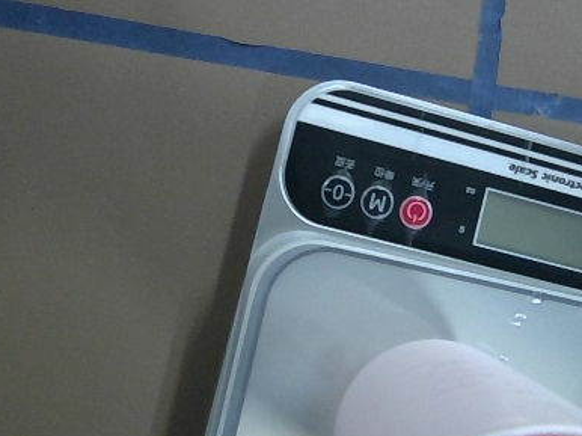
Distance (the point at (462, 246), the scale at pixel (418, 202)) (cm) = 2.3
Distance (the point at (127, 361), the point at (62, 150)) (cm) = 7.9
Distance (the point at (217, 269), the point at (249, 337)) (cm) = 3.9
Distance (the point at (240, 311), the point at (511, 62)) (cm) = 14.4
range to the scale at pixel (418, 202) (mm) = 249
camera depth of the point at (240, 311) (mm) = 235
